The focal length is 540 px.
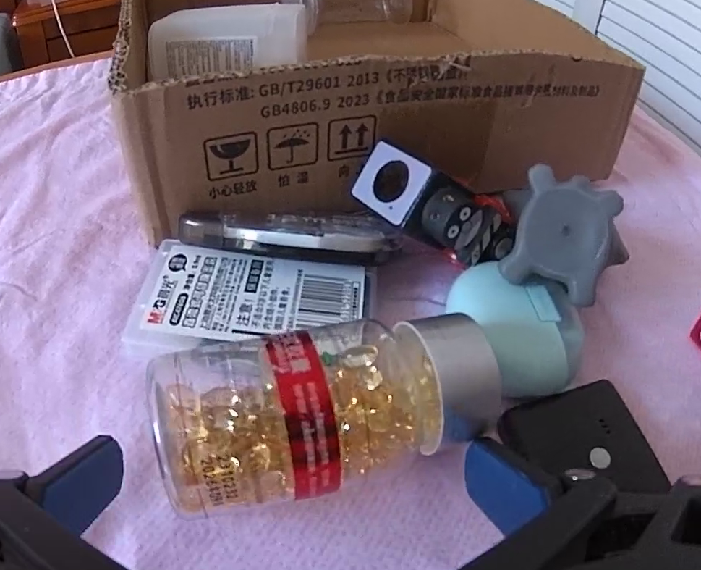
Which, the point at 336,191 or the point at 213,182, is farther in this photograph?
the point at 336,191

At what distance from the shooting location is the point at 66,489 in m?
0.098

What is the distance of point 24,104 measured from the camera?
0.312 metres

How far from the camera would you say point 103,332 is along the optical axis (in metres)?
0.187

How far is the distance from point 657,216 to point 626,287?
0.262ft

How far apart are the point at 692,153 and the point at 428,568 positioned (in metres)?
0.366

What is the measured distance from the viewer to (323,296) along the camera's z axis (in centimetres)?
19.5

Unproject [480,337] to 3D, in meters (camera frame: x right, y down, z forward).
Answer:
(0.036, 0.014, 0.147)

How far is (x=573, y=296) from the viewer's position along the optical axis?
7.10 inches

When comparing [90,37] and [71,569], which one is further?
[90,37]

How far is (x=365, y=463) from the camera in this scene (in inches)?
5.19

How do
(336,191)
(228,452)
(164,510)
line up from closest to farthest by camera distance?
(228,452) → (164,510) → (336,191)

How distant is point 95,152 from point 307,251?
156mm

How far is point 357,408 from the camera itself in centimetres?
13.0

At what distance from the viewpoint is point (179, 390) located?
0.125m

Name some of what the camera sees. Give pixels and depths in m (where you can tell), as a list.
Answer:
- white-faced cube (390, 182): 0.207 m
- white plastic container (221, 41): 0.263 m
- dark transparent case (292, 240)
- capsule bottle (292, 414): 0.125 m
- labelled flat packet (249, 298): 0.191 m

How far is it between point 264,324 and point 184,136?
7.4 centimetres

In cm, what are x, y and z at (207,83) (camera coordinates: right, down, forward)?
(-4.8, -7.0, 17.2)
